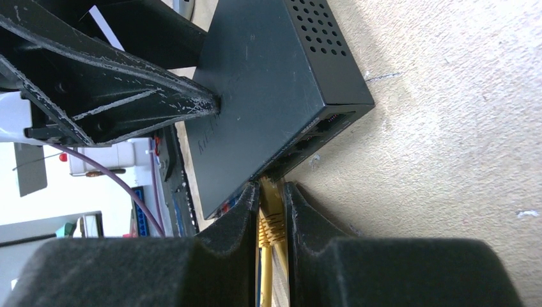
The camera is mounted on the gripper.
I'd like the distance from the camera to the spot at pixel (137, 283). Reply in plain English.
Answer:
Seen from the camera, the spot at pixel (137, 283) lies at a depth of 3.0 cm.
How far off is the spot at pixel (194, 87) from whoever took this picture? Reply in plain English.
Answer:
Along the camera's viewing axis, the spot at pixel (194, 87) is 15.4 cm out.
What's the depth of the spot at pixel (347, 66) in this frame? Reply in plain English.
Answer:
Looking through the camera, the spot at pixel (347, 66) is about 10.2 cm away.
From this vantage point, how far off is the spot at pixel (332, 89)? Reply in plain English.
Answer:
The camera sees the spot at pixel (332, 89) at a depth of 9.3 cm.
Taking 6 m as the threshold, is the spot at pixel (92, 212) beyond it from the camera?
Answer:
No.
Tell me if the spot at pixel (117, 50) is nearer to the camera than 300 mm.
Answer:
Yes.
